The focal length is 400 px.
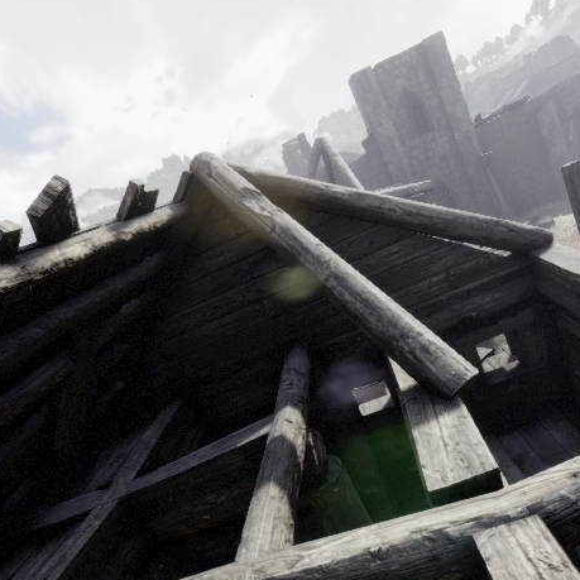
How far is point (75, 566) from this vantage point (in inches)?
151

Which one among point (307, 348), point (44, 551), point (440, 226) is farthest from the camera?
point (307, 348)

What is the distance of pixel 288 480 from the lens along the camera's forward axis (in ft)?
11.4

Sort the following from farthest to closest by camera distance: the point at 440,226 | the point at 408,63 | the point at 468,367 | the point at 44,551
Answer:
the point at 408,63 → the point at 440,226 → the point at 44,551 → the point at 468,367

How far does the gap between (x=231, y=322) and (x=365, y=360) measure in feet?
7.79

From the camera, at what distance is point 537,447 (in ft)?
20.9

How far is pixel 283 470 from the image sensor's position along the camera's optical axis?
11.8 ft

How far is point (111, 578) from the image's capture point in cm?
410

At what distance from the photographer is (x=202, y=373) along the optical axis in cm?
712

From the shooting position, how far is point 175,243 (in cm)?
640

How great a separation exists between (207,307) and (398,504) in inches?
213

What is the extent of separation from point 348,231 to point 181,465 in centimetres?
401

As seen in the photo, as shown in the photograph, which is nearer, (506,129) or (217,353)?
(217,353)

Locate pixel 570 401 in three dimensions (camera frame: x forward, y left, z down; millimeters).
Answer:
(6892, -5136, 2034)

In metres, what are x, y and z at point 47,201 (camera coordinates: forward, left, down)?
(3.15, 1.75, -0.62)

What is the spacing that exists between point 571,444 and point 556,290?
2677mm

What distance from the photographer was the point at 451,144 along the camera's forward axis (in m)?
26.4

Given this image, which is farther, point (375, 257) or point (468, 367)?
point (375, 257)

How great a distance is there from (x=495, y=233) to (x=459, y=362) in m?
3.26

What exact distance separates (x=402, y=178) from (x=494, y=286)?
21.5m

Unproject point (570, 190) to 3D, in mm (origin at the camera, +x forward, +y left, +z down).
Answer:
(9697, -6891, -2434)

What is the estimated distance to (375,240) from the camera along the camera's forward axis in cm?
629

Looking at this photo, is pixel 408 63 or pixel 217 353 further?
pixel 408 63
